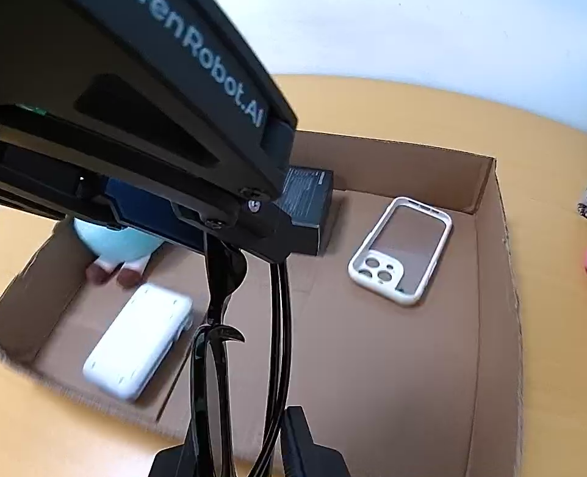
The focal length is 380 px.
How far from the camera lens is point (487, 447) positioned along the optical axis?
0.683 feet

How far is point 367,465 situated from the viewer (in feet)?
0.745

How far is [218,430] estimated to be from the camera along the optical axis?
8.9 centimetres

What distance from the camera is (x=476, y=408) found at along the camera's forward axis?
0.831 ft

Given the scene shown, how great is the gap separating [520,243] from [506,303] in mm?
172

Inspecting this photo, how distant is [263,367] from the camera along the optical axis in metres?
0.288

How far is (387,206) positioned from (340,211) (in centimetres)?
5.7

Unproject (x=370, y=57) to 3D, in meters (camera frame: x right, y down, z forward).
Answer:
(0.177, -0.407, 0.754)

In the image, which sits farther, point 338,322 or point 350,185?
point 350,185

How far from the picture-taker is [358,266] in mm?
357

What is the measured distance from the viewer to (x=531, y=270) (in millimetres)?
361

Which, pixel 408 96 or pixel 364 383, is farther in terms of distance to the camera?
pixel 408 96

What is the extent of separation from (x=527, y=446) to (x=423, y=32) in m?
0.784

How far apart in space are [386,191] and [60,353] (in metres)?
0.395

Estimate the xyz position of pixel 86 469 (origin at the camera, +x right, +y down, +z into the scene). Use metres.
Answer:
(-0.163, 0.177, 0.222)

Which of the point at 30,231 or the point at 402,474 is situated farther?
the point at 30,231

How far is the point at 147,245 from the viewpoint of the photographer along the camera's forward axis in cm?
36.0

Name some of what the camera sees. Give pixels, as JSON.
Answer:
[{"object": "sunglasses", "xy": [215, 374]}]
